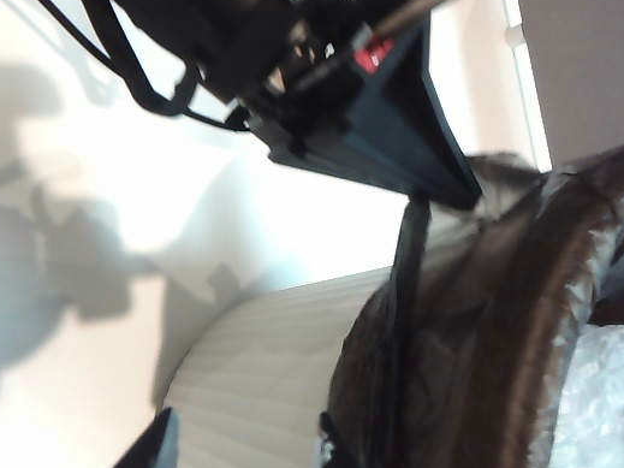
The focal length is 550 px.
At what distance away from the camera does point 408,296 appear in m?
0.169

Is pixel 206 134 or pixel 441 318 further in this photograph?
pixel 206 134

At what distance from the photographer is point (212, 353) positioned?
0.305 meters

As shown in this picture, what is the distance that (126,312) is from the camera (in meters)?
0.325

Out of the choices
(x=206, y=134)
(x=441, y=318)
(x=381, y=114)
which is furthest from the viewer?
(x=206, y=134)

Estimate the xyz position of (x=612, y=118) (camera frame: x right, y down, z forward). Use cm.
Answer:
(28.9, -11.1, 53.4)

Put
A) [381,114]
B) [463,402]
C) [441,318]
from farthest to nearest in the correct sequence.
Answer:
[381,114] → [441,318] → [463,402]

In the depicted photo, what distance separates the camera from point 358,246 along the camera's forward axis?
17.20 inches

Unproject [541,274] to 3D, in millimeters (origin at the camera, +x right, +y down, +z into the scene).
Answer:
(54, 10, 132)

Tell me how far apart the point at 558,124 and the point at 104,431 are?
514 millimetres

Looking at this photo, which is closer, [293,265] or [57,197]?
[57,197]

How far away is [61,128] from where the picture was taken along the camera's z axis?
0.317 metres

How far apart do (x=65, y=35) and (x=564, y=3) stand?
48.6 cm

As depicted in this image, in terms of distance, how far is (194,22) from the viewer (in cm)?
16.5

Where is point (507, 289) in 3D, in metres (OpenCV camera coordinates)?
(0.047, 0.013, 0.134)

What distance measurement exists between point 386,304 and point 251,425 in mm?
85

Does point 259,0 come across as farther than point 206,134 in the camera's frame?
No

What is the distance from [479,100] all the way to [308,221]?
256 millimetres

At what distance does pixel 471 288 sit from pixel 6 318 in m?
0.247

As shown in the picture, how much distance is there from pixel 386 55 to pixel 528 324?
0.295 ft

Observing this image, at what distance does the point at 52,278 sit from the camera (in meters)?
0.303

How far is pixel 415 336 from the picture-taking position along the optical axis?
157 millimetres

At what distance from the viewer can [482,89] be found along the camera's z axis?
0.559m
